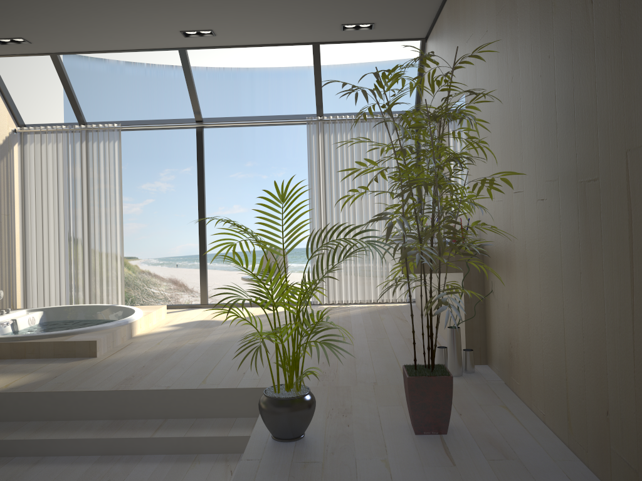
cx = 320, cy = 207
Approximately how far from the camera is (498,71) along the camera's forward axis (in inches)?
123

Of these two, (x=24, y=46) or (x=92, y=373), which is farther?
(x=24, y=46)

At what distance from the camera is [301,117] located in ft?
20.6

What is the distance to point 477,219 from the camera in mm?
3725

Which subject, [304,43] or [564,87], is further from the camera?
[304,43]

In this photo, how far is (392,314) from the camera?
18.2ft

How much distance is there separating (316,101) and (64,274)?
344cm

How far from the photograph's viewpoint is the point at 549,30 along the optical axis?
2.38 meters

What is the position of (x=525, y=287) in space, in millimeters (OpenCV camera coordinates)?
(1027, 401, 2784)

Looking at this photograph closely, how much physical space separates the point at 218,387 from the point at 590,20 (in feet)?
8.74

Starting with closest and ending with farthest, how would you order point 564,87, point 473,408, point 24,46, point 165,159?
point 564,87
point 473,408
point 24,46
point 165,159

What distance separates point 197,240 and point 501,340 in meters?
13.8

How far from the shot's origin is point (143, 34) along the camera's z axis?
5.22 m

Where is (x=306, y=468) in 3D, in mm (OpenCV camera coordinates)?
(-55, 1026, 2175)

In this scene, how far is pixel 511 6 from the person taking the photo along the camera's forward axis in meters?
2.88

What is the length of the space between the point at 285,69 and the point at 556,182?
590 inches

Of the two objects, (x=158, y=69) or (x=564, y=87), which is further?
(x=158, y=69)

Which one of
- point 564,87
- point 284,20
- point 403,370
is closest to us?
point 564,87

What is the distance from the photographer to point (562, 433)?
2.37m

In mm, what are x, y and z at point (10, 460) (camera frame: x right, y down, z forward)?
(-1656, 1352, 2958)

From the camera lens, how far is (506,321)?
123 inches

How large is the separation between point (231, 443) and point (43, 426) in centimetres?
114

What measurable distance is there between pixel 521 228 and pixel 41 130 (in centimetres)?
547
